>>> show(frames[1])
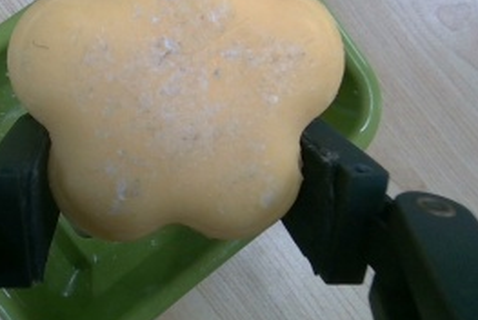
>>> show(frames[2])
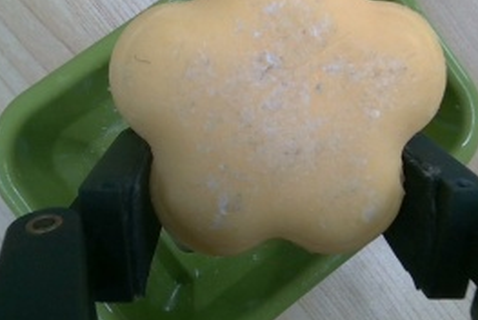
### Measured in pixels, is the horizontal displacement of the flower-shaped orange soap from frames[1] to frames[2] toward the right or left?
right

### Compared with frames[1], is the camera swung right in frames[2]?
no

